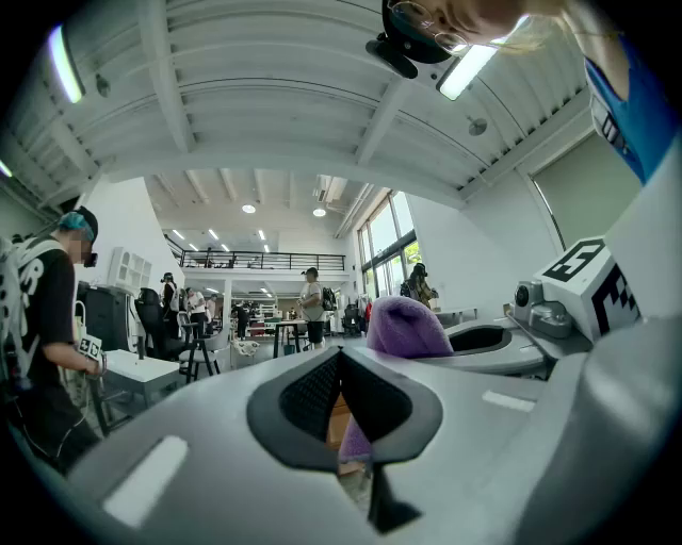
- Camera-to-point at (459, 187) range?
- 225 cm.
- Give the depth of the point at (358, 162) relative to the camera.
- 162 cm.
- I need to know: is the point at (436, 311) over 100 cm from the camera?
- Yes.
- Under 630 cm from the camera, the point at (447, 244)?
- Yes.
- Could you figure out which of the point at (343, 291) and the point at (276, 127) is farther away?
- The point at (343, 291).
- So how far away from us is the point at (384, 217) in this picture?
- 552 cm.
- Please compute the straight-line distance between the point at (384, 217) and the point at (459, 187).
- 333 cm.
